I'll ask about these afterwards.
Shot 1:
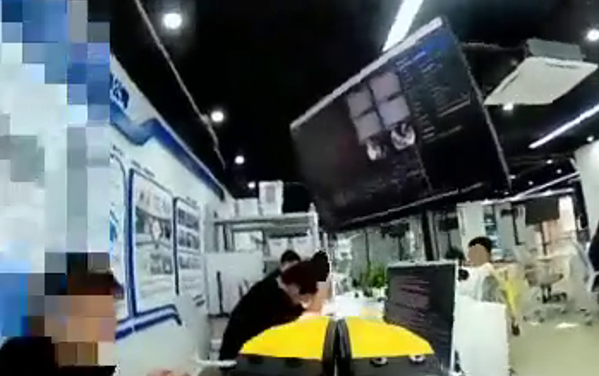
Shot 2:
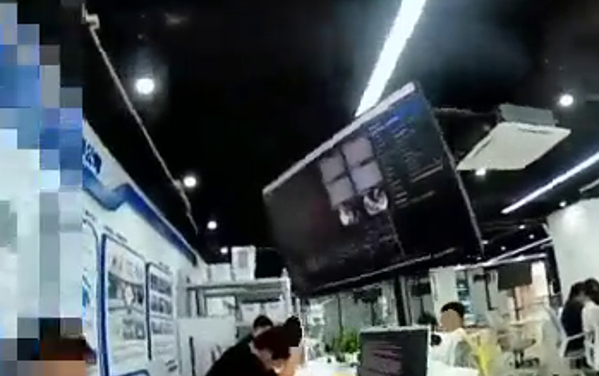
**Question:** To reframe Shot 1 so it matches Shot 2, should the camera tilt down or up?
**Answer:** up

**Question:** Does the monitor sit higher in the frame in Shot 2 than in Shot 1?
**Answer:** no

